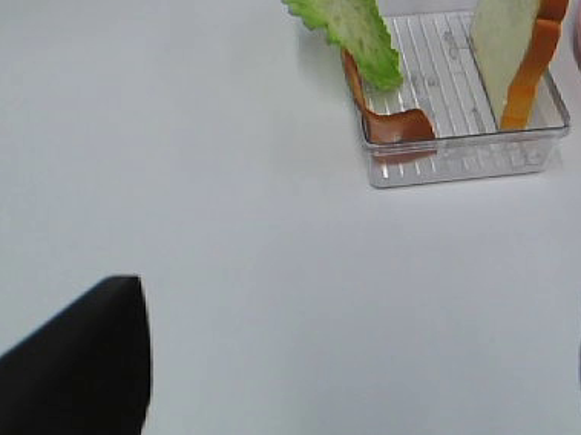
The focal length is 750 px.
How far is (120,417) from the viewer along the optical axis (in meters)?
0.11

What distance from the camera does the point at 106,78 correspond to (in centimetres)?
56.6

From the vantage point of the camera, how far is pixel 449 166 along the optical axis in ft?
1.59

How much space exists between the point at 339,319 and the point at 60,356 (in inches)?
13.99

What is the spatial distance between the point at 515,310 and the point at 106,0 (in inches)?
15.93

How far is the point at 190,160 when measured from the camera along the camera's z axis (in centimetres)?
51.8

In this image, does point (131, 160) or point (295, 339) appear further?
point (131, 160)

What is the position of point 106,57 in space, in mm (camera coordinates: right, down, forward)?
(-139, -122, 580)

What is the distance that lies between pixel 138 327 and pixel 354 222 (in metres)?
0.37

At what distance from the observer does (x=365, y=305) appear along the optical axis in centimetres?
44.9

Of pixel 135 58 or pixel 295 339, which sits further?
pixel 135 58

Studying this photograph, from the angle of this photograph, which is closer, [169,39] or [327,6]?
[327,6]

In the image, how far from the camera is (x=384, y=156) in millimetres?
474

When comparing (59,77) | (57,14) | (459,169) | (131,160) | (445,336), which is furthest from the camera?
(57,14)

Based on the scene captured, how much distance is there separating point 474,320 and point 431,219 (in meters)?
0.07

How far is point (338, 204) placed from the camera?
1.611ft

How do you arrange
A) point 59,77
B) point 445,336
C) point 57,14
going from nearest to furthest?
1. point 445,336
2. point 59,77
3. point 57,14

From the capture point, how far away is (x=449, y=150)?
46.9 cm

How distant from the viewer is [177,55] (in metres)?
0.58

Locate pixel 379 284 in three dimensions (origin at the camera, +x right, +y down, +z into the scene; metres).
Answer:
(0.053, 0.040, 0.457)

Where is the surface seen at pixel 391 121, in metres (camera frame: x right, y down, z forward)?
(0.069, -0.065, 0.511)

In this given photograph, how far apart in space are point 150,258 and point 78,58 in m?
0.19

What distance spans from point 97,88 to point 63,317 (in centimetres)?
48.0
